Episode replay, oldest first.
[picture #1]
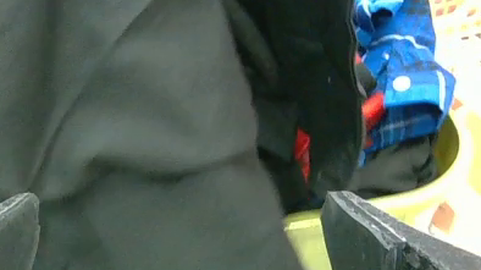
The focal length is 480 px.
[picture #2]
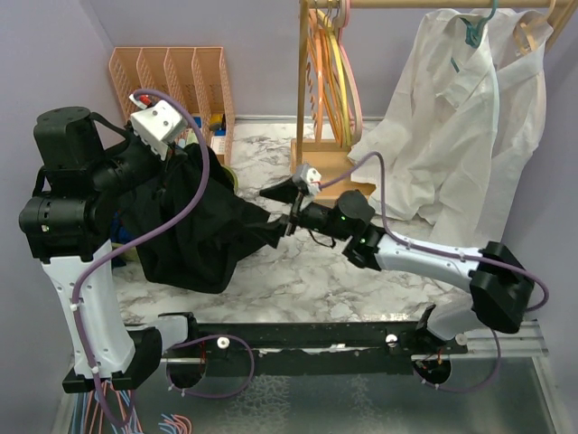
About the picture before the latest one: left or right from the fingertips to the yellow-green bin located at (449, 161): right
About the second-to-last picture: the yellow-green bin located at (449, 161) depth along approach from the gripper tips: 0.107 m
